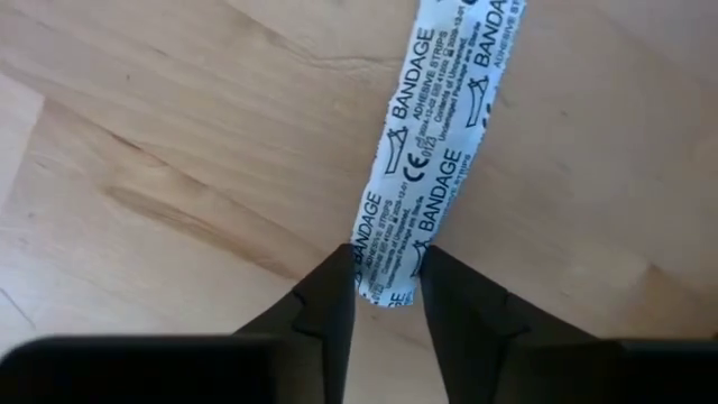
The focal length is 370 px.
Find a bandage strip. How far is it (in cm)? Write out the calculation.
Pixel: (432, 146)
Endpoints: (382, 131), (472, 160)
Apparent size = √((472 - 382)² + (160 - 131)²) = 95 px
Physical size ≈ 2.4 cm
Depth = focal length × physical size / apparent size = 370 × 2.4 / 95 = 9.3 cm
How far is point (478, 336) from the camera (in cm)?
6.8
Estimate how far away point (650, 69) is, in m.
0.09
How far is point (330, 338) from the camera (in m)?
0.06
